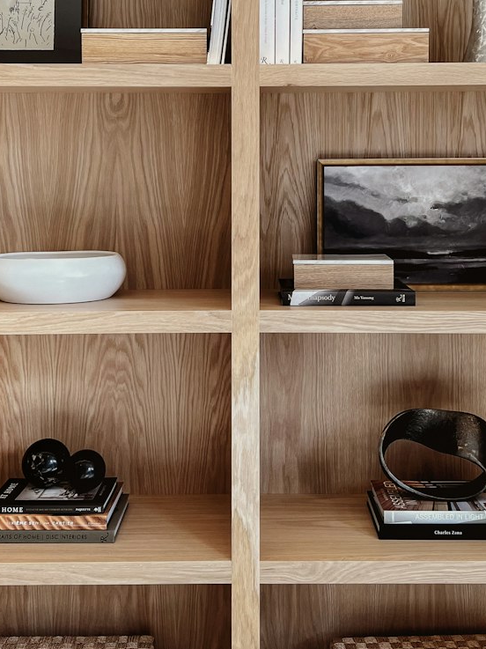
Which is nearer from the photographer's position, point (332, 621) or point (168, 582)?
point (168, 582)

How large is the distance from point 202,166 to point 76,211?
0.28 m

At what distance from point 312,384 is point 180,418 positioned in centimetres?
29

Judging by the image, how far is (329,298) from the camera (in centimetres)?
165

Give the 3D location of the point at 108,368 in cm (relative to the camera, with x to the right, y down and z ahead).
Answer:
(-28, 9, 194)

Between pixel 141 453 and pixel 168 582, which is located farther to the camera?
pixel 141 453

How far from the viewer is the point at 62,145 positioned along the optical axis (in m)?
1.89

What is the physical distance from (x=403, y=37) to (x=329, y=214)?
0.42 m

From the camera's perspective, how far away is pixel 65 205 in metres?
1.91

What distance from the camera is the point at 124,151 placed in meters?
1.89

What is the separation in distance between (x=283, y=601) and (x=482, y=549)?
48 centimetres

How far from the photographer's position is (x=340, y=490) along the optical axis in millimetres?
1973

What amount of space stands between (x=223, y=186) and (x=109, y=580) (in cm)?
79

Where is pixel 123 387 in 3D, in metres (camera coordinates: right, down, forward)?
(-0.25, 0.13, 1.95)

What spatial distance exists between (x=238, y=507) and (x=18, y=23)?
40.9 inches

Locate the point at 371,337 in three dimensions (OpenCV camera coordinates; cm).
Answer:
(27, 3, 194)

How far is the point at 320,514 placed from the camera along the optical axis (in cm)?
185

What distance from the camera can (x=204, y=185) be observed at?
1899 mm

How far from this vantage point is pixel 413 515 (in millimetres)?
1733

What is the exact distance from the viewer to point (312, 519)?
183 cm

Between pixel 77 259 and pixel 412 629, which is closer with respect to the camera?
pixel 77 259
